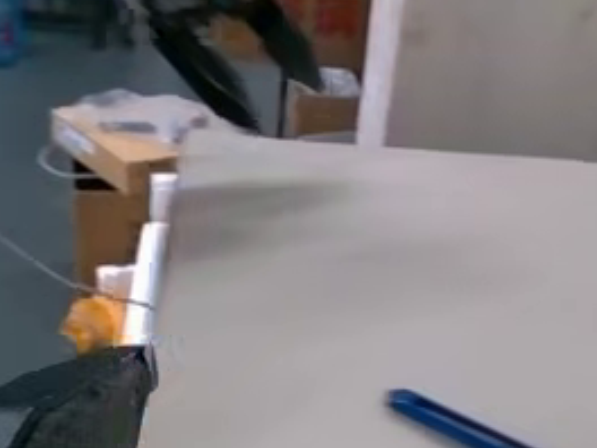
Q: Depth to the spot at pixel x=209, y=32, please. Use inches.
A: 20.0 in
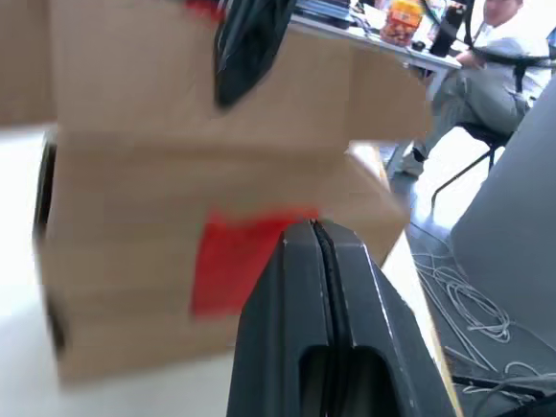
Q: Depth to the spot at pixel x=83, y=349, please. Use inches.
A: 5.8 in
